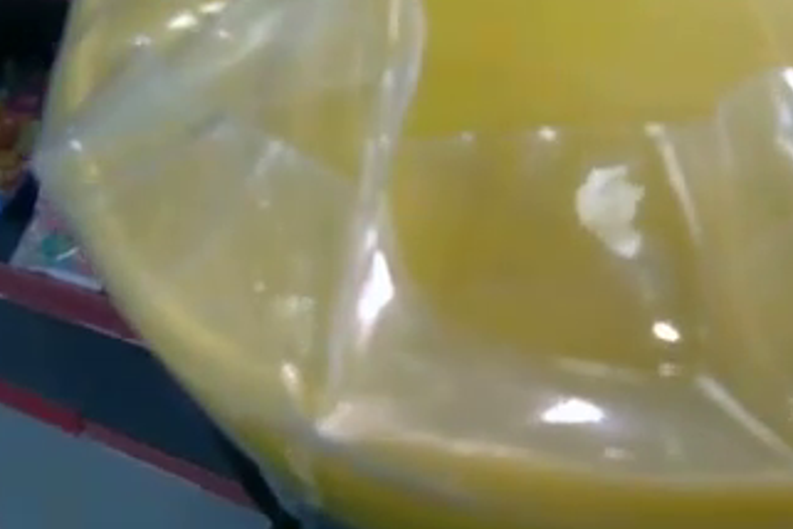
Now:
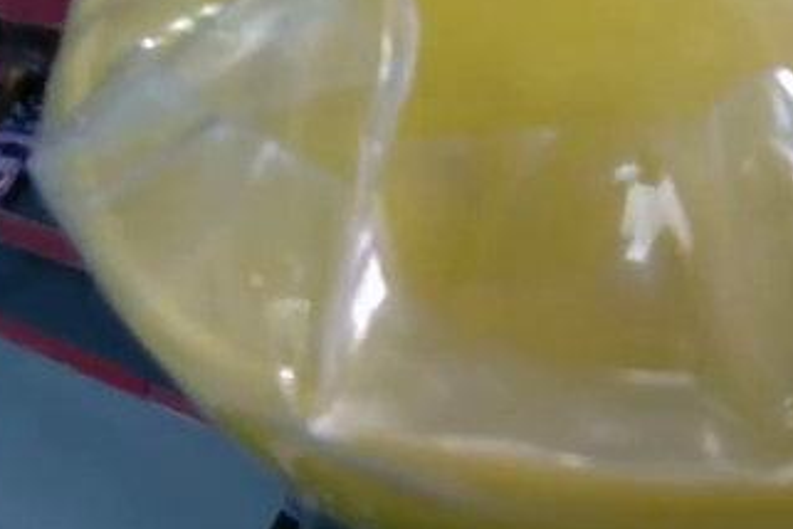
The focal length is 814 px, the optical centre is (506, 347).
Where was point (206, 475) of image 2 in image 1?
[141, 518]
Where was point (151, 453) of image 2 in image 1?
[84, 495]
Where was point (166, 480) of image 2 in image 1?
[99, 524]
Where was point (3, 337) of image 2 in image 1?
out of view
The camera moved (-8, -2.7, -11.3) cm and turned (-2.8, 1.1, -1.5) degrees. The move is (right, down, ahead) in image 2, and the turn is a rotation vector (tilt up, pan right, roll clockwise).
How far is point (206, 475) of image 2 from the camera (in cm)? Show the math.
Match in image 1: (141, 518)
Lens distortion: small
With the camera's turn undone = (141, 518) rotated by (2.8, -1.1, 1.5) degrees = (122, 468)
Shift in x = 122 − 206 = -84 px
Pixels from centre = 122 − 506 = -384 px
Depth = (focal length × move right − pixels from centre × move ahead) ÷ shift = (814 × (-8) − (-384) × (-11.3)) ÷ (-84) = (-6512 − 4339.2) ÷ (-84) = -10851.2 ÷ (-84) = 129.2 cm
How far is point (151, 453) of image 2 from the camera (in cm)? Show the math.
Match in image 1: (84, 495)
Lens distortion: small
With the camera's turn undone = (84, 495) rotated by (2.8, -1.1, 1.5) degrees = (64, 444)
Shift in x = 64 − 151 = -87 px
Pixels from centre = 64 − 506 = -442 px
Depth = (focal length × move right − pixels from centre × move ahead) ÷ shift = (814 × (-8) − (-442) × (-11.3)) ÷ (-87) = (-6512 − 4994.6) ÷ (-87) = -11506.6 ÷ (-87) = 132.3 cm
